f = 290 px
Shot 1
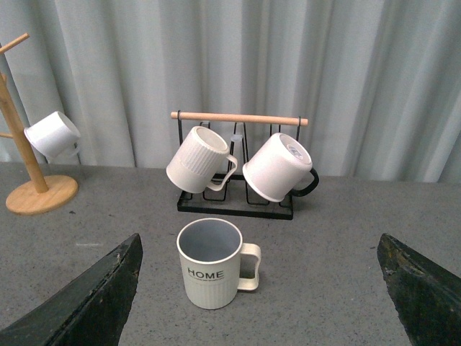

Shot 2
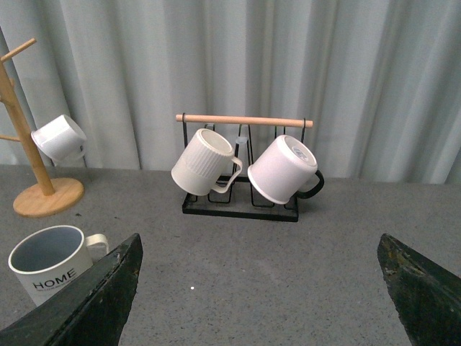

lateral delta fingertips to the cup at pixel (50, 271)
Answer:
Left by 21.4 cm
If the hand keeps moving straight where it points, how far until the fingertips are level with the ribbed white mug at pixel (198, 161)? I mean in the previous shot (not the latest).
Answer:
35.1 cm
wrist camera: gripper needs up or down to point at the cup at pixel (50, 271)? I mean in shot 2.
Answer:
Down
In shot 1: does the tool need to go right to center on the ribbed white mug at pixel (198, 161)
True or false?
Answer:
False
